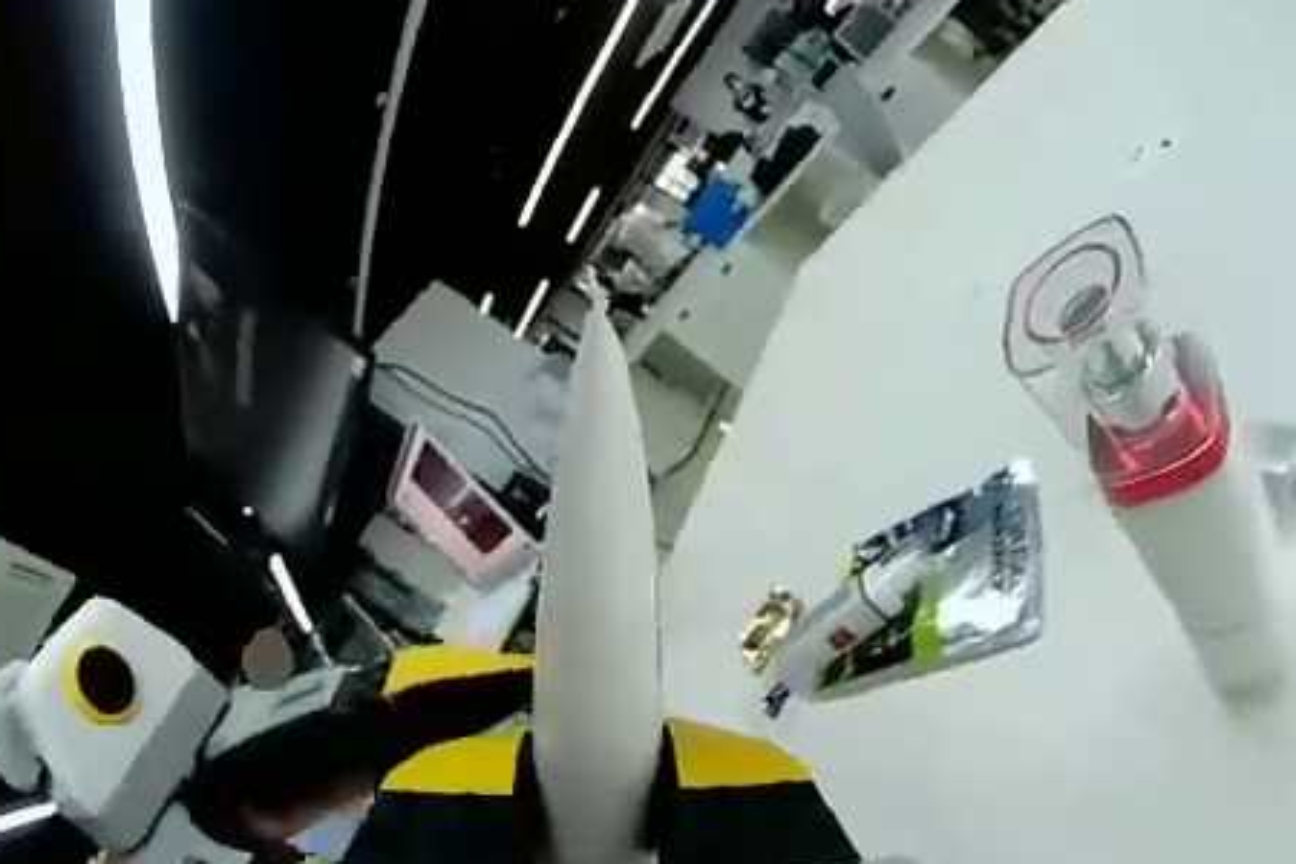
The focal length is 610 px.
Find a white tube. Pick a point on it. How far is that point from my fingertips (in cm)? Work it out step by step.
Where the fingertips would meet: at (647, 710), depth ≈ 12.8 cm
White tube: at (594, 635), depth ≈ 8.8 cm
Ahead = object depth − fingertip depth = 8.8 − 12.8 = -4.0 cm
Right of the fingertips ≈ -1.2 cm
Down from the fingertips ≈ -3.0 cm
Straight-line distance = √(ahead² + right² + down²) = √((-4.0)² + (-1.2)² + (-3.0)²) = 5.1 cm
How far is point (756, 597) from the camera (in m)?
0.510
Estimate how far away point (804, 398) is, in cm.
70.2
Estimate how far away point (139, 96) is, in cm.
114.8
